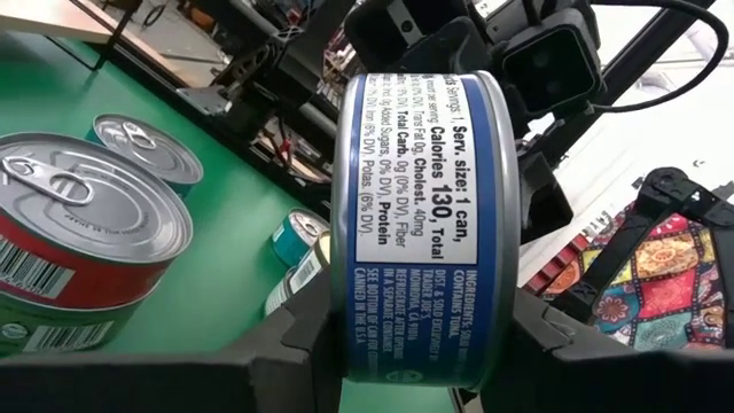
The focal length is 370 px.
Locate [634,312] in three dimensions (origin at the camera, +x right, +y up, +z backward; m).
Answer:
(1.542, -0.598, -2.142)

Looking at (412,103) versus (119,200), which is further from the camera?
(119,200)

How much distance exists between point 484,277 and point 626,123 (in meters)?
4.24

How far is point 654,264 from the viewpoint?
2243mm

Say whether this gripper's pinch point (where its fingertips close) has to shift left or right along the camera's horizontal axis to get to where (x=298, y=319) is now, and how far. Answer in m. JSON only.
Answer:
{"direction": "left", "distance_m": 0.023}

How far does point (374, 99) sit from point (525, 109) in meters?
0.19

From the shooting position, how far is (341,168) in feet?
0.24

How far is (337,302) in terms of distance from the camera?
7.3cm

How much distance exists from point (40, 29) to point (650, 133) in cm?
412.0

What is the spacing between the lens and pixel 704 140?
294.5 centimetres

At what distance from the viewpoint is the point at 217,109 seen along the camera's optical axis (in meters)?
0.52

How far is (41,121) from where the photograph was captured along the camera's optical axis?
28.3 centimetres

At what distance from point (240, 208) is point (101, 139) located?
153 millimetres

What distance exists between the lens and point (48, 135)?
0.567ft

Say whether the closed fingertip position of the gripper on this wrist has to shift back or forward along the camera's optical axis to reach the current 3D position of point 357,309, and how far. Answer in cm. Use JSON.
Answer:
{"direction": "back", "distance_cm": 3.7}

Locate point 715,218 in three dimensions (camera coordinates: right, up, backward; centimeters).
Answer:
(50.1, -1.3, -53.4)

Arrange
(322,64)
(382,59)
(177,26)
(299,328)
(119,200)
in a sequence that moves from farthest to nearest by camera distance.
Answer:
(177,26)
(322,64)
(382,59)
(119,200)
(299,328)

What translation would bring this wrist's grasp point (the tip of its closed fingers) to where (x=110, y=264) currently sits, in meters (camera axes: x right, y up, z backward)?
(-0.114, -0.003, -0.038)

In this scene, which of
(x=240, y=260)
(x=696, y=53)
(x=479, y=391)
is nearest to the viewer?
(x=479, y=391)

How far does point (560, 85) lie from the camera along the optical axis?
22.4 cm

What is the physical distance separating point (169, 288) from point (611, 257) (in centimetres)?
64.0

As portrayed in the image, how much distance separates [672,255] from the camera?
219.0 cm

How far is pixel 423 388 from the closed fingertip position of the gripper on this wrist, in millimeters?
299

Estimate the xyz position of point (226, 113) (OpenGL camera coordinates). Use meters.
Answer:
(-0.194, 0.131, -0.498)

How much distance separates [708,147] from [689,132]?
0.628ft

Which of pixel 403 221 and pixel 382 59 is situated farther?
pixel 382 59

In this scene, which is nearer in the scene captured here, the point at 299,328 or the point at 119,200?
the point at 299,328
